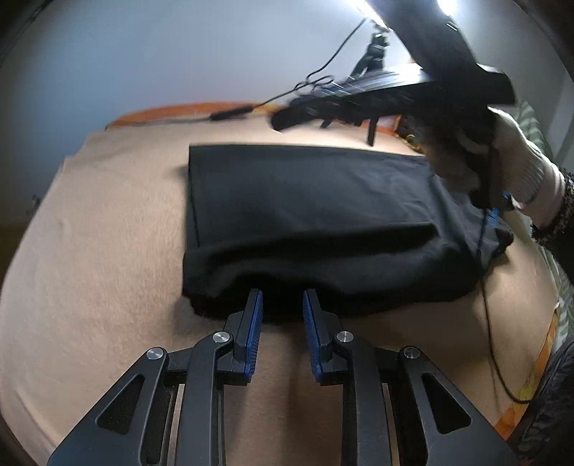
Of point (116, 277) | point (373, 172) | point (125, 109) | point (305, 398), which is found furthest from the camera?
point (125, 109)

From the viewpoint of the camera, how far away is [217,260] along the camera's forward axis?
144 mm

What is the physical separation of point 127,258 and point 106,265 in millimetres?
22

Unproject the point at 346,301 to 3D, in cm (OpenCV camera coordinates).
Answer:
(4.3, 4.2, 14.3)

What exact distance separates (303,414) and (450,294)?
172mm

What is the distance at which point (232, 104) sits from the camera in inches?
14.07

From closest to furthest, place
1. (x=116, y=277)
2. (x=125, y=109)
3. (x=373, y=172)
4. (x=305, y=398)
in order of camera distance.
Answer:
(x=305, y=398) → (x=116, y=277) → (x=373, y=172) → (x=125, y=109)

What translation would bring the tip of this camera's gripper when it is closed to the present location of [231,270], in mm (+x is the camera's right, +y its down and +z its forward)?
(-34, -15, 10)

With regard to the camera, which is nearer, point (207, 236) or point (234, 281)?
point (234, 281)

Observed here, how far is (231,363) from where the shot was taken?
6.5 centimetres

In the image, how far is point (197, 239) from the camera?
162mm

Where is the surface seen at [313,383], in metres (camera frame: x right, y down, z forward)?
(0.019, 0.089, 0.115)

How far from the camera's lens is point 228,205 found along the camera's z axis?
18.7 cm

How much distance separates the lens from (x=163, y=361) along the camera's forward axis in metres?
0.060

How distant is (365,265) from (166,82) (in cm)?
45.5

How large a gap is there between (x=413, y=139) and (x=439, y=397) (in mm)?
494

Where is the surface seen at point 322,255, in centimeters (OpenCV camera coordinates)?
(2.9, 1.1, 16.0)

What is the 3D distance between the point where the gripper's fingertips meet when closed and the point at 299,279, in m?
0.018

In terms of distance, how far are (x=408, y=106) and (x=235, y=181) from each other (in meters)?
0.168

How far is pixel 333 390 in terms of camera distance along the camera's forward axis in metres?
0.113

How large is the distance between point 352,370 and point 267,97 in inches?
17.82

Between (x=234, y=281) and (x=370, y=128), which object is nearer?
(x=234, y=281)

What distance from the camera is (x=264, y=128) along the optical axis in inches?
11.71

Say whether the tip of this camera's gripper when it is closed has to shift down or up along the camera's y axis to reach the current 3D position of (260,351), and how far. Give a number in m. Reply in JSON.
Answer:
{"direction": "down", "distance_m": 0.033}

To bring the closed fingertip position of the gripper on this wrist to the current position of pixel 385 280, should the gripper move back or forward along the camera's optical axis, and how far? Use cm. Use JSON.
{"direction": "forward", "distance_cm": 2.7}

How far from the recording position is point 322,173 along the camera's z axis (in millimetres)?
240
